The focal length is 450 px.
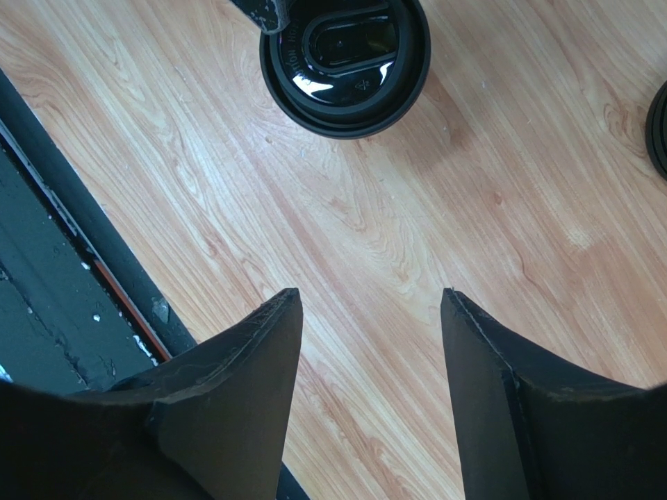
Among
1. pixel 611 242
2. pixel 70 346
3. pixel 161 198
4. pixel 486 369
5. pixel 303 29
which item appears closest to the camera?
pixel 486 369

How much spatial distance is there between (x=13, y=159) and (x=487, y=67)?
38.1 cm

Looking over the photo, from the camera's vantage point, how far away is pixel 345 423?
36.3 cm

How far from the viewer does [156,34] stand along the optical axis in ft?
1.15

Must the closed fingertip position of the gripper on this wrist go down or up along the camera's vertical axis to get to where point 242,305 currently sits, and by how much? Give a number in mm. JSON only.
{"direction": "down", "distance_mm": 28}

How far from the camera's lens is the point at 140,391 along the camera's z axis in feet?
0.24

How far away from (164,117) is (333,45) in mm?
188

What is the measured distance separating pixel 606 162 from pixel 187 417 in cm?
33.3

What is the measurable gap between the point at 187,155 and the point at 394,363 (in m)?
0.23

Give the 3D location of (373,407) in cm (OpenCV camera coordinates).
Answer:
(3.3, 12.7, 35.7)

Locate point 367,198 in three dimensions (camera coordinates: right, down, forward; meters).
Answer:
(0.027, -0.038, 0.337)

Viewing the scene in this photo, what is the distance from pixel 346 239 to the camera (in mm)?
343

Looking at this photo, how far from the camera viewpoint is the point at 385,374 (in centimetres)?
35.2

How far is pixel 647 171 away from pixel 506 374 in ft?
1.00

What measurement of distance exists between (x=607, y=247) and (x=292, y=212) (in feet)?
0.77

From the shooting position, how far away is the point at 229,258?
362mm

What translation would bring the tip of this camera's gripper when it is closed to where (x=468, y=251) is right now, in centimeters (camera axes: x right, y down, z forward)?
(8.9, -1.6, 17.9)

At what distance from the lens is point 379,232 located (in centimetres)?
33.8

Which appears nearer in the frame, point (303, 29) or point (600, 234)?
point (303, 29)

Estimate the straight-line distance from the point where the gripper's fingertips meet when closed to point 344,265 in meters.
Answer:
0.20

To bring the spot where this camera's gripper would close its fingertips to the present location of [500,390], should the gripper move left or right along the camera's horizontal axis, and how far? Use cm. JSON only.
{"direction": "right", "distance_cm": 1.7}

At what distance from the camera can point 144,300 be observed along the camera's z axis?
1.265 ft

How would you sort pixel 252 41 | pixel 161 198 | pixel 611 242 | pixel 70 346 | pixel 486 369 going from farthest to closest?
pixel 70 346, pixel 161 198, pixel 252 41, pixel 611 242, pixel 486 369

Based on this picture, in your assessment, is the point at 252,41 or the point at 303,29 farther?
the point at 252,41

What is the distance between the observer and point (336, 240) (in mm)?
345

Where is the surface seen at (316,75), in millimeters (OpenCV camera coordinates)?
(-8, -87, 225)

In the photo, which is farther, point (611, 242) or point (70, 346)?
point (70, 346)
